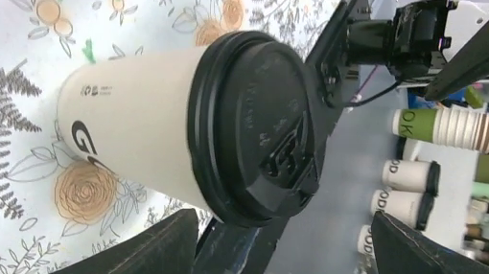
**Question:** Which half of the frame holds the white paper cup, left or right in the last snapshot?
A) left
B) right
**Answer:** B

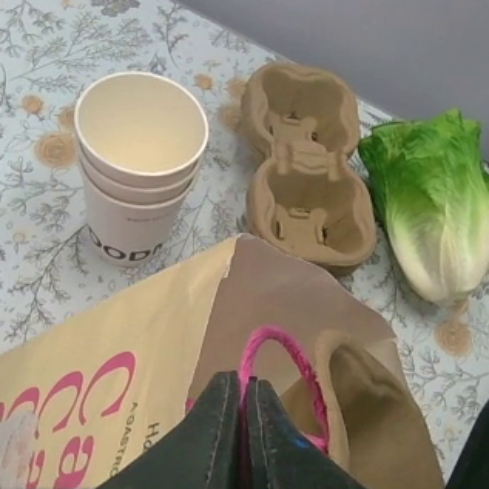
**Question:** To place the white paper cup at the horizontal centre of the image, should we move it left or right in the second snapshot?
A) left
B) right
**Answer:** B

